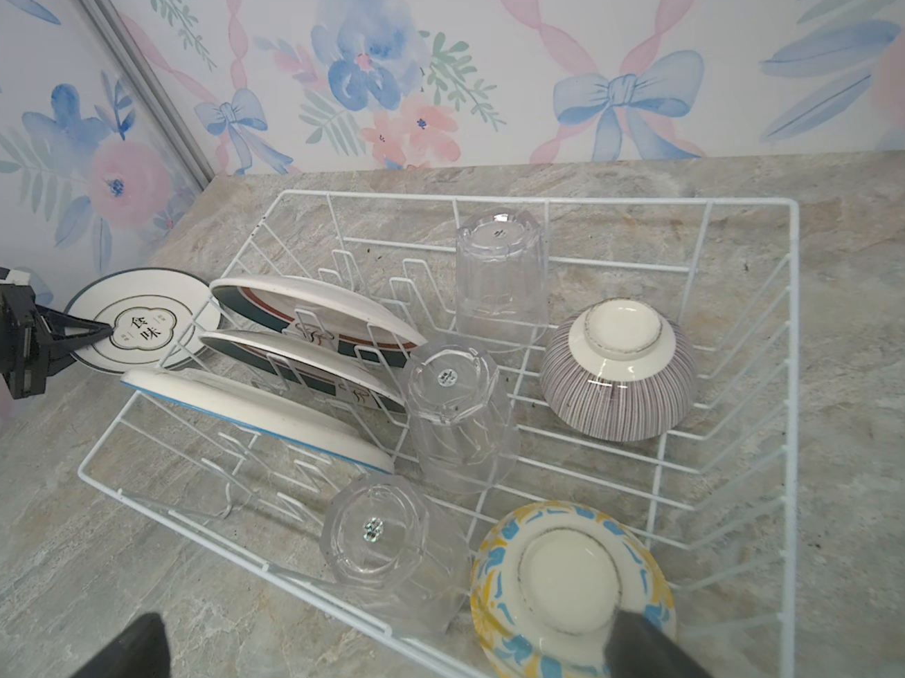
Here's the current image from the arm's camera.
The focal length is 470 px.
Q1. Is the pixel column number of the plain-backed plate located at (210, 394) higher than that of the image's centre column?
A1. No

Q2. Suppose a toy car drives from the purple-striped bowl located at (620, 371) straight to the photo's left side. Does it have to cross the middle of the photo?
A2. Yes

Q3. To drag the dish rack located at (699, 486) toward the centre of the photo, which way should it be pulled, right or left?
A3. Left

